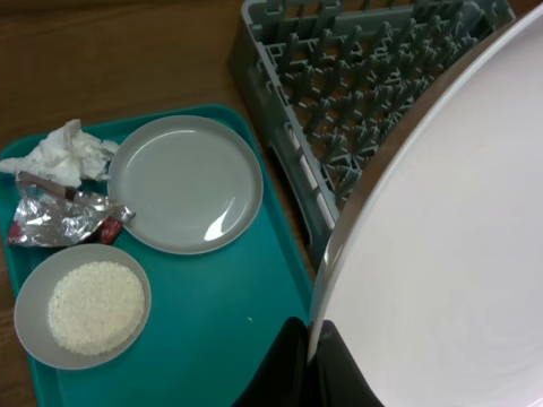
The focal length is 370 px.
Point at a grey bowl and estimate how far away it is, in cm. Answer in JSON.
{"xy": [34, 335], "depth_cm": 35.3}
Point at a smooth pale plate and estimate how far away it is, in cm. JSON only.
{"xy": [186, 175], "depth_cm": 47.9}
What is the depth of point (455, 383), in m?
0.129
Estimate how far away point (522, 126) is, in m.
0.103
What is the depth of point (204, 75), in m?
0.542
